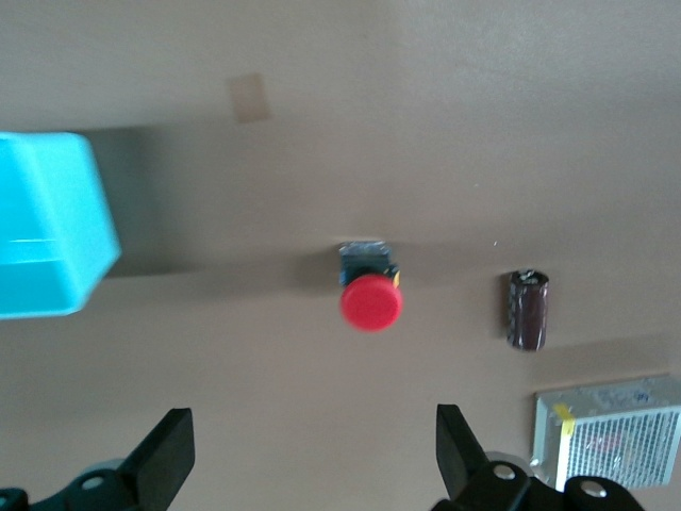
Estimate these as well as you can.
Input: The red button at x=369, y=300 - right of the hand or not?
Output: Yep
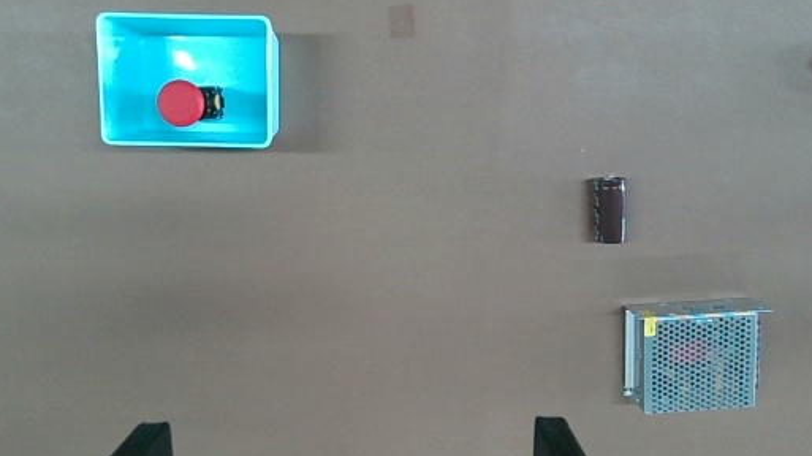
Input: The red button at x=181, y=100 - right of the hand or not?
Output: Nope
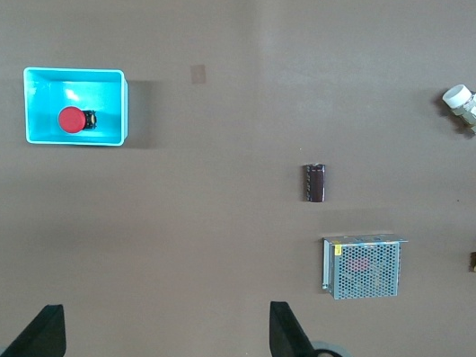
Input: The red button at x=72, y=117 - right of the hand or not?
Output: Nope
